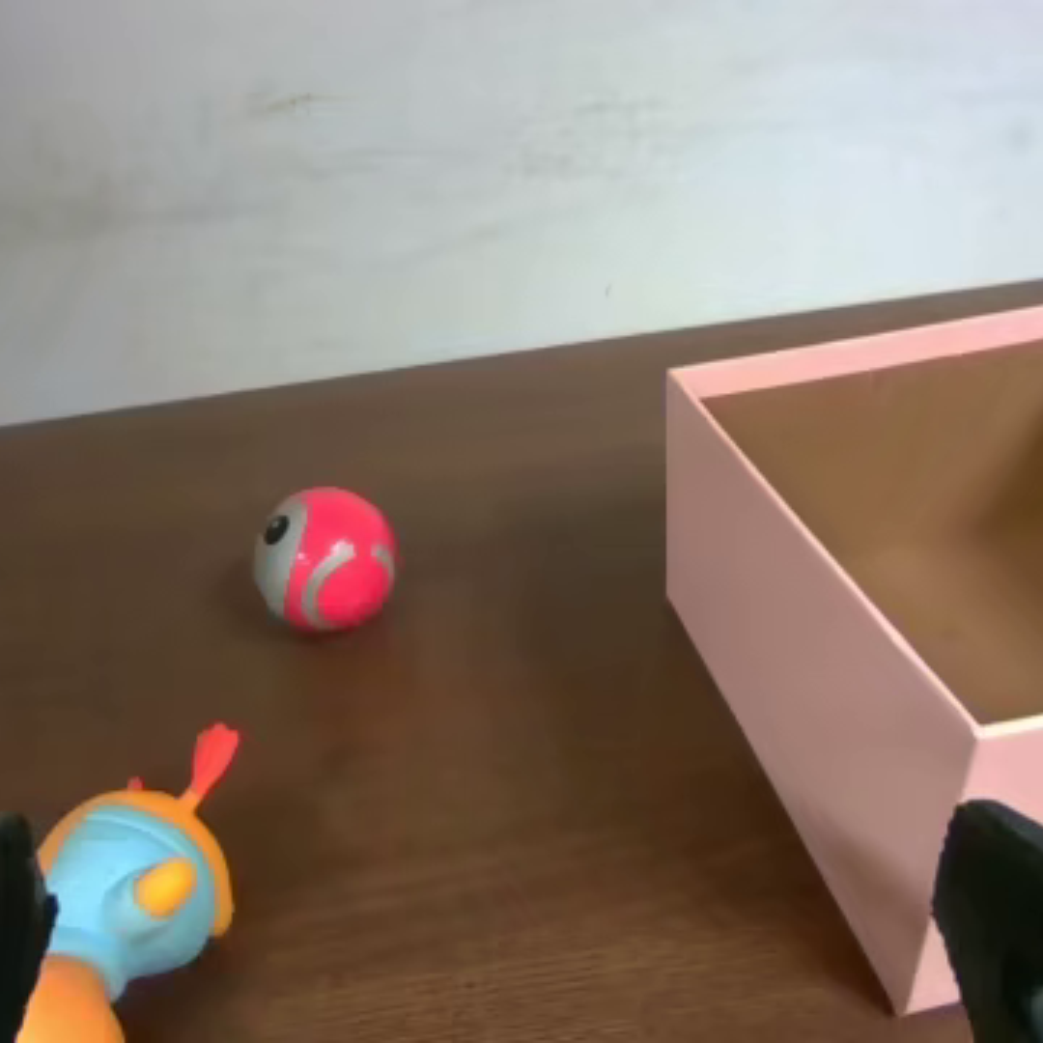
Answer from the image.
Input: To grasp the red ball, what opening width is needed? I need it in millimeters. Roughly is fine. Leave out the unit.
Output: 58
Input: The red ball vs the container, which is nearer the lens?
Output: container
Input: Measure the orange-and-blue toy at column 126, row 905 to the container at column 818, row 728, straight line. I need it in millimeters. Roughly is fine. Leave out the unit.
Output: 193
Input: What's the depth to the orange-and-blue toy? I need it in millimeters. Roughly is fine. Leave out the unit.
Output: 245
